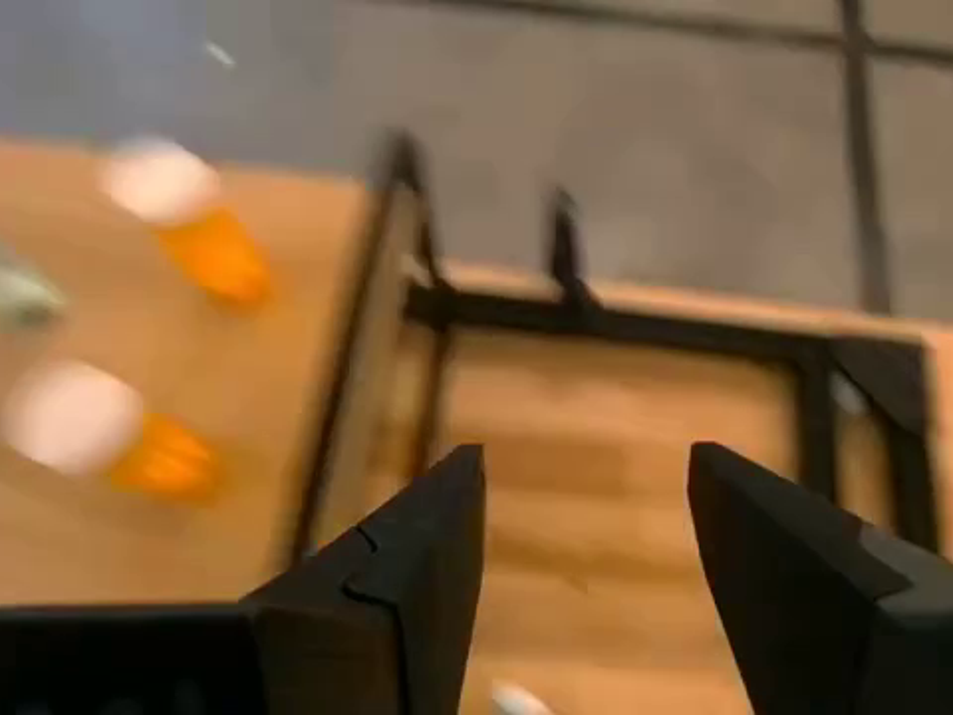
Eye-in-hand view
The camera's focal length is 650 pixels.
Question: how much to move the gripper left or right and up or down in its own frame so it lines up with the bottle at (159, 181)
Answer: The gripper should go 5.4in to the left and 1.4in up.

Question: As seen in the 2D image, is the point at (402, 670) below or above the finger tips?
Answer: In the 2D image, the point at (402, 670) is below the finger tips.

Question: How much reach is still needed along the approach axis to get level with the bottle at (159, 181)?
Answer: Around 4.9in forward.

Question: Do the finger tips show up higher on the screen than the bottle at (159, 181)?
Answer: No.

